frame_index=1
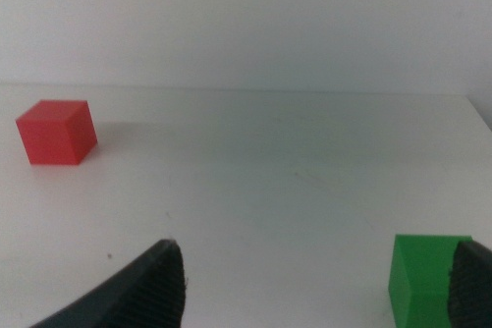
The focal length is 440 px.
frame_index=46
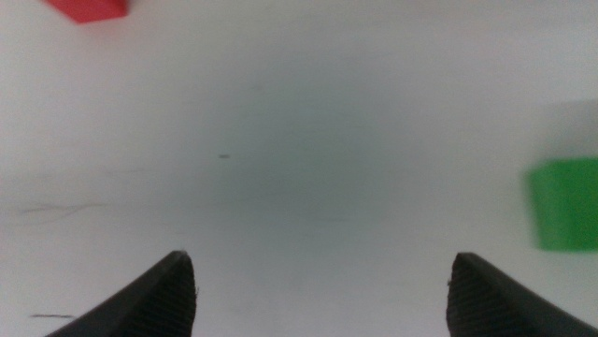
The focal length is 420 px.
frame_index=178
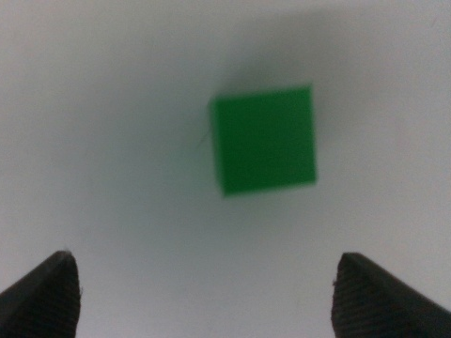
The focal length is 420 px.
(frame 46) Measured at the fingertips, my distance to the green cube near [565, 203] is 17.1 centimeters.
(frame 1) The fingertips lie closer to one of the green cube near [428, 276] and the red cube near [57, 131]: the green cube.
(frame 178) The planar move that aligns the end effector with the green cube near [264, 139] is 3.4 centimeters to the right and 1.3 centimeters up.
